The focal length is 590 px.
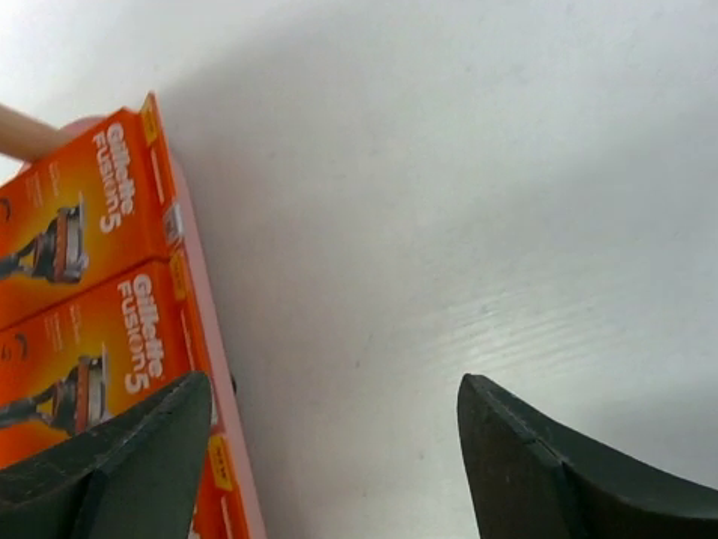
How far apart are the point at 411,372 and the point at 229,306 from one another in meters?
0.12

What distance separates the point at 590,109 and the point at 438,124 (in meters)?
0.08

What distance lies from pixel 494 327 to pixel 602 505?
234 mm

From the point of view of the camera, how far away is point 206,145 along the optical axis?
0.39m

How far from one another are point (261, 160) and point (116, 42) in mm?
174

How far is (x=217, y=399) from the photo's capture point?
1.048 ft

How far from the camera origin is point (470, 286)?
0.31m

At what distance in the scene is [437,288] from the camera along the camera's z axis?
31.3 cm

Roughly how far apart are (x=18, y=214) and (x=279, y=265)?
18.0 cm

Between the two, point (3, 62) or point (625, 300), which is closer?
point (625, 300)

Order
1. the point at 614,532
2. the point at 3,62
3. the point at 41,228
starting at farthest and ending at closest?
the point at 3,62, the point at 41,228, the point at 614,532

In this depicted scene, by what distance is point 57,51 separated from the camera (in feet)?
1.54

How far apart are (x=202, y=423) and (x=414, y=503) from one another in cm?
19.0

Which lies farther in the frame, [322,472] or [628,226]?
[322,472]

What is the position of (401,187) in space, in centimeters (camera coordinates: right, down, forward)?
(2.3, -4.5, 33.1)

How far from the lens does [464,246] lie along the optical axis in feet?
1.02

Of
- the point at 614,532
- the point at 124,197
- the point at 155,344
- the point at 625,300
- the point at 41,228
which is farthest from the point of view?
the point at 41,228

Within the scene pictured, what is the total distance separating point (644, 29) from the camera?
0.966ft

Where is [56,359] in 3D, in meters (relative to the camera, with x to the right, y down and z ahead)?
(-0.182, 0.054, 0.345)

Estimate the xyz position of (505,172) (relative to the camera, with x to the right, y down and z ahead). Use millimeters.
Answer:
(74, -49, 309)

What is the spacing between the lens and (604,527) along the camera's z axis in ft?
0.21

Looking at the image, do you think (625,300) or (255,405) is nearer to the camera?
(625,300)

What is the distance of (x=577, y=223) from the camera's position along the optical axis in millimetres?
291
